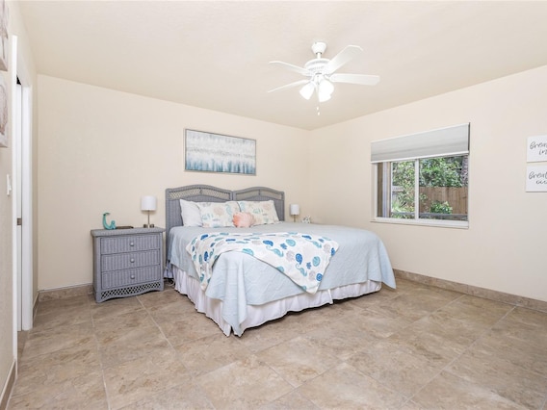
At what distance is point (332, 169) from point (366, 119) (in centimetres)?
101

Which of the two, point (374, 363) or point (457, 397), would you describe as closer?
point (457, 397)

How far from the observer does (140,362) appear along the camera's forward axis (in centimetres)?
200

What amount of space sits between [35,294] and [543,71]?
219 inches

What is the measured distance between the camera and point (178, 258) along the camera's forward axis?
11.4 ft

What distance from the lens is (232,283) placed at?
2336 mm

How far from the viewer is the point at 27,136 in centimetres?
245

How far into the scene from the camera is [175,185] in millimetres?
4130

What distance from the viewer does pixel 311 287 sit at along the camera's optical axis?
9.07 feet

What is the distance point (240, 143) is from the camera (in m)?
4.71

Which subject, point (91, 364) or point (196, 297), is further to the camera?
point (196, 297)

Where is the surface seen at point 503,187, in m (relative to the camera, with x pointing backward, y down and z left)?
(-3.18, -0.19, -2.51)

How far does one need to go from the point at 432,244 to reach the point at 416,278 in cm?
52

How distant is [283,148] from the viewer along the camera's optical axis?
208 inches

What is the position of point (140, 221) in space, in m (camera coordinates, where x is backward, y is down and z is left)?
(-3.84, 0.22, 1.74)

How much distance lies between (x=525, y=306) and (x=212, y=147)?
4267mm

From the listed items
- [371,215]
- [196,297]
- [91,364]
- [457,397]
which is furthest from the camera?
[371,215]

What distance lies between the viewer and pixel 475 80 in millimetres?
3230

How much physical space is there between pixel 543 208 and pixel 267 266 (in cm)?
283

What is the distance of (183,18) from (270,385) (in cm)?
258

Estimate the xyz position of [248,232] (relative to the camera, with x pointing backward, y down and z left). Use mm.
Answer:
(-3373, 317, 283)

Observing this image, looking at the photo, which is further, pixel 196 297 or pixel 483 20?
pixel 196 297

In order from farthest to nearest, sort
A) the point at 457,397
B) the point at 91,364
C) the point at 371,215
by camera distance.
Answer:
the point at 371,215
the point at 91,364
the point at 457,397
